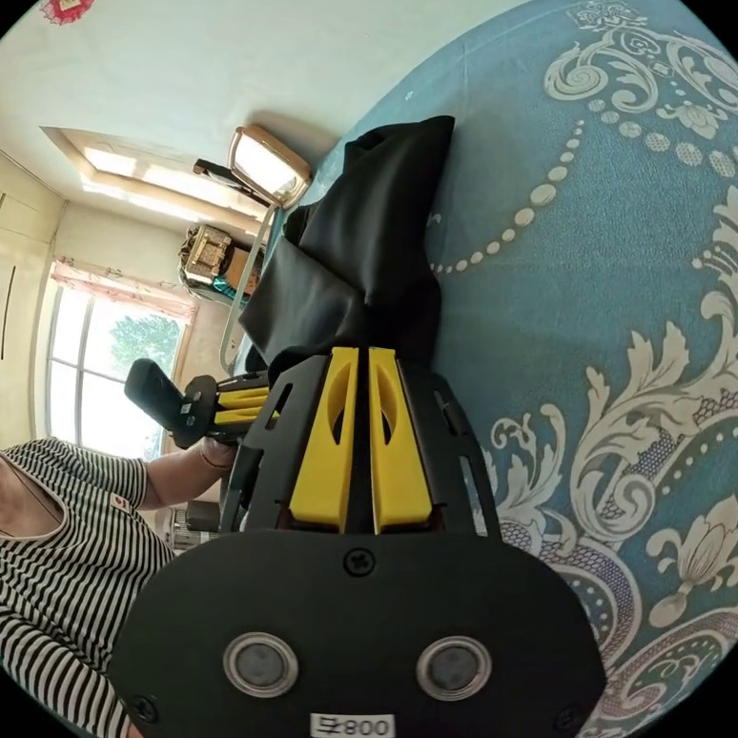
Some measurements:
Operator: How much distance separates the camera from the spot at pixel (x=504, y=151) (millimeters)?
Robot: 187 millimeters
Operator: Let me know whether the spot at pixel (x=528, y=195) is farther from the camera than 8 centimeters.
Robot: yes
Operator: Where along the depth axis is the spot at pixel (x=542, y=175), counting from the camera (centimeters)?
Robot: 15.4 centimeters
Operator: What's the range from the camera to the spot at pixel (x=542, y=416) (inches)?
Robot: 5.4 inches
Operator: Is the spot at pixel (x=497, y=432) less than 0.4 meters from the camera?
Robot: yes
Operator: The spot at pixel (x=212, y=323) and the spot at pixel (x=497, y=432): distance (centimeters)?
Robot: 375.3 centimeters
